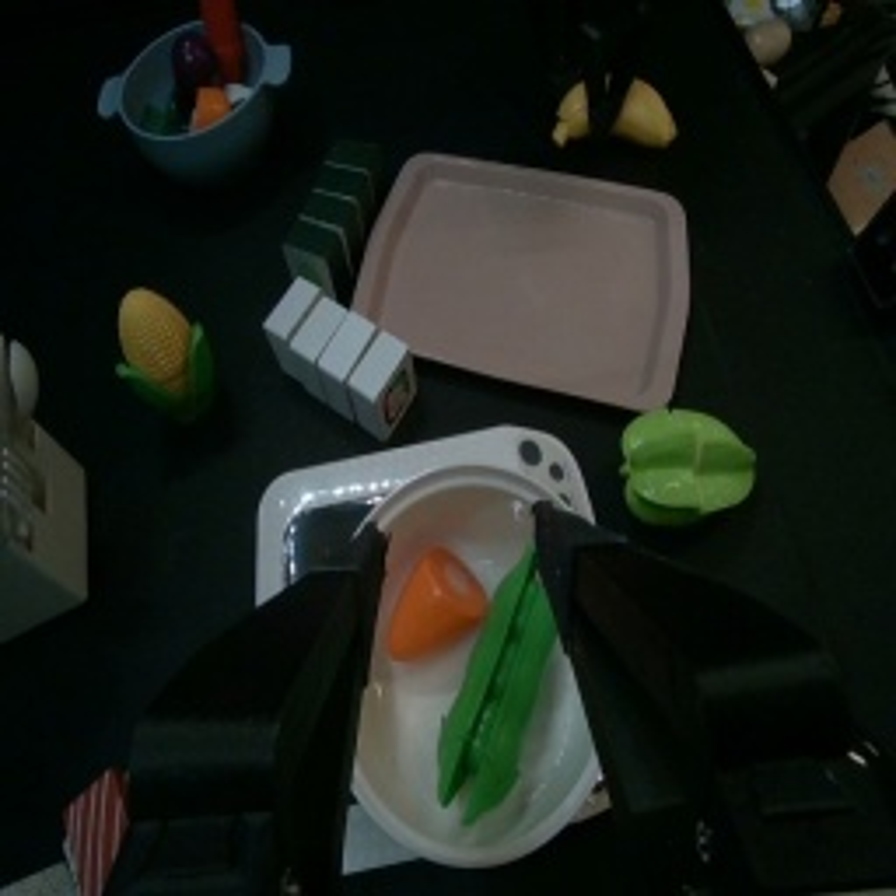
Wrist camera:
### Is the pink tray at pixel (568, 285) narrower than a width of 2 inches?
No.

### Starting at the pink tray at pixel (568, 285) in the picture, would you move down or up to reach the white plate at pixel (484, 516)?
Down.

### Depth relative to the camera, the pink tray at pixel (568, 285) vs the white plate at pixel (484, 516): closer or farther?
Farther.

